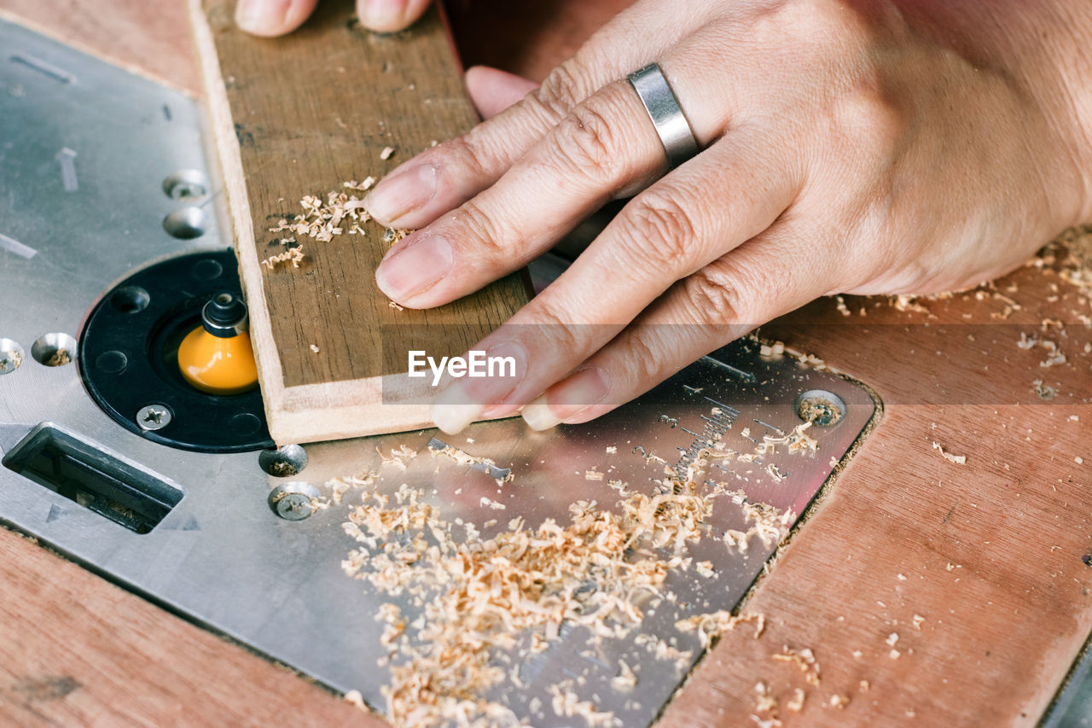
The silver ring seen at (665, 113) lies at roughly 273 mm from the camera.
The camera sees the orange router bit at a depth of 271 mm.
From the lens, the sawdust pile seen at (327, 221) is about 279 mm away.
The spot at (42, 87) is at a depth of 331 mm.
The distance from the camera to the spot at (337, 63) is 323 mm.
